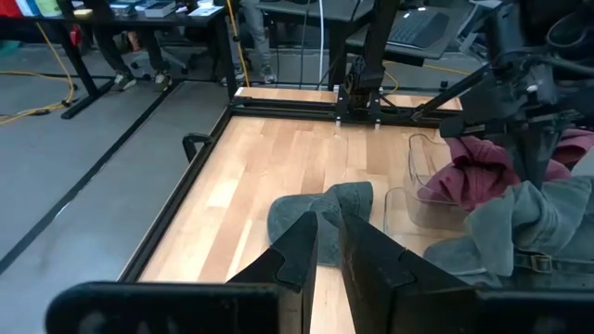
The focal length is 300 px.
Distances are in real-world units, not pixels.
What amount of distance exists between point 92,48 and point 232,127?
353.6 cm

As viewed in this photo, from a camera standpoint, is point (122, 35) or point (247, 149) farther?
point (122, 35)

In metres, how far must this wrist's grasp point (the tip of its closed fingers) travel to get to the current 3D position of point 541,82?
0.32

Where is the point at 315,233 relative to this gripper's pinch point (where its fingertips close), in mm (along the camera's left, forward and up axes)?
(6, -25, 1)

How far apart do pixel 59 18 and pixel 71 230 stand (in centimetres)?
133.7

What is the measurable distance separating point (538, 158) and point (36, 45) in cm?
486.4

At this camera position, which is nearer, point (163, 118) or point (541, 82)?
point (541, 82)

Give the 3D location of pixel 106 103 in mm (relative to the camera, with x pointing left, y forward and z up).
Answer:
(1714, 2639, 588)

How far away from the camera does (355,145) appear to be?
0.76m

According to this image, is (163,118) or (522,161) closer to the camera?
(522,161)

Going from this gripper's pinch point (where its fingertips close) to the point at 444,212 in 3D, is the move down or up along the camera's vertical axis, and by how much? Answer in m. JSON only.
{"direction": "down", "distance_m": 0.059}

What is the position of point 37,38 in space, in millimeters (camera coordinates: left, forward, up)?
(2955, 3354, 1481)

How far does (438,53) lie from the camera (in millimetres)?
1028

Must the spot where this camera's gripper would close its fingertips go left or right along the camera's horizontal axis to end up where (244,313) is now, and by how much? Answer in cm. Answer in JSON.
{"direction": "left", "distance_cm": 1.7}

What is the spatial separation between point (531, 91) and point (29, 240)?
7.035 ft

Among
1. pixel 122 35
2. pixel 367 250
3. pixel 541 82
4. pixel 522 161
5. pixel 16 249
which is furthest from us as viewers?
pixel 122 35

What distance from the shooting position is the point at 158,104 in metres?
2.62

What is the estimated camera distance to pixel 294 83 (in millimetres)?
2774

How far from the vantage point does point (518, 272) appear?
0.36 metres

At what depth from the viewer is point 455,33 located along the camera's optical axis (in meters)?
1.17

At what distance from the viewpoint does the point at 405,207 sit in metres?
0.61

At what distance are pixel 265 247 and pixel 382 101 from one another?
0.60 meters

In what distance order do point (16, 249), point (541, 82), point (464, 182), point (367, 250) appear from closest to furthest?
point (367, 250), point (541, 82), point (464, 182), point (16, 249)

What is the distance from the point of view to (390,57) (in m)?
1.09

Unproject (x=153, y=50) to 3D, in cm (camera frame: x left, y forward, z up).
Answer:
(132.8, 271.2, 108.5)

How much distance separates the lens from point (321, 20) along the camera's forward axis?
1136mm

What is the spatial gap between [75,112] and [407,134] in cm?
278.2
